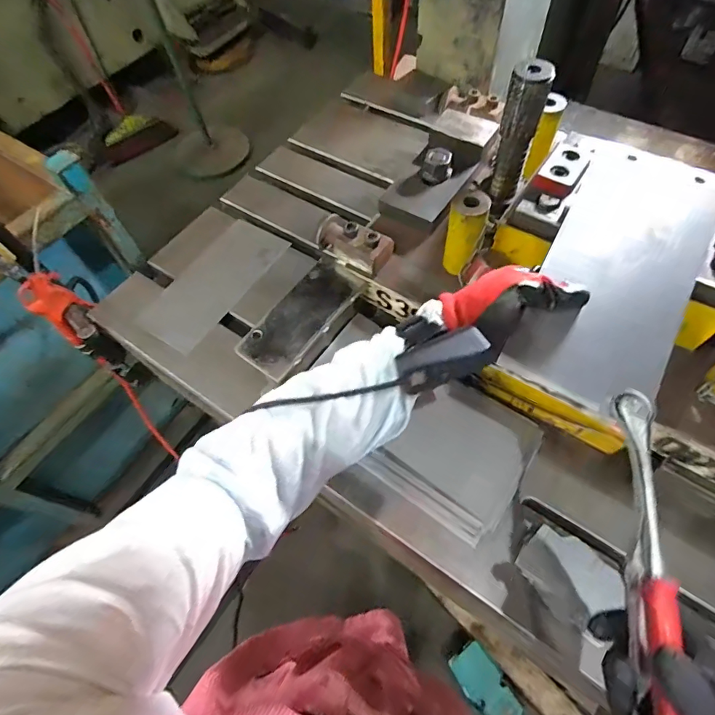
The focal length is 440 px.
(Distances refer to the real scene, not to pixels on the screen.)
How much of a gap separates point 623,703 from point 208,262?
2.399 feet

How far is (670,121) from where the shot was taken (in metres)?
2.174

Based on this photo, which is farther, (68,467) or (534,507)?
(68,467)

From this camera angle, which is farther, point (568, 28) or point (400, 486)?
point (568, 28)

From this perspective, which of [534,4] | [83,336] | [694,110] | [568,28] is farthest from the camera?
[694,110]

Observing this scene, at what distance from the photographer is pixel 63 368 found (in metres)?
1.049

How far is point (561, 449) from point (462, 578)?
0.198 m

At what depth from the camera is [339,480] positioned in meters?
0.527

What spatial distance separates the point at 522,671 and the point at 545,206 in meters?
1.177

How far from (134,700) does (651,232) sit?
0.522 meters

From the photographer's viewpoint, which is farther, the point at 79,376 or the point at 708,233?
the point at 79,376

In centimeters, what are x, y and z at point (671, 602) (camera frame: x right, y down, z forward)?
(19.2, 14.9, 26.9)

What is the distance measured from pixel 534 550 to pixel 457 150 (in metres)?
0.512

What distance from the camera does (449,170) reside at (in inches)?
22.55

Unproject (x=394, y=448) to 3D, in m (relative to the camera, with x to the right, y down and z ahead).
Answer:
(0.045, 0.109, 0.529)

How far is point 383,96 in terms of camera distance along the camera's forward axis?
986 mm

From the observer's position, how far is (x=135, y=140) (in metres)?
2.380

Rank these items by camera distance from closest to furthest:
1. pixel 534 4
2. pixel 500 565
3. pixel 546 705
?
pixel 500 565 → pixel 534 4 → pixel 546 705

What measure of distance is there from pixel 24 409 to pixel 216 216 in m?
0.673

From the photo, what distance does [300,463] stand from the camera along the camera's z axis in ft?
1.051

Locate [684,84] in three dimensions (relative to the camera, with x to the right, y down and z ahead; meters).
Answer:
(1.557, -1.297, 2.072)

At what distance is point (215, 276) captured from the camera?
2.375ft

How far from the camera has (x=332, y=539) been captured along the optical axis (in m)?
1.305
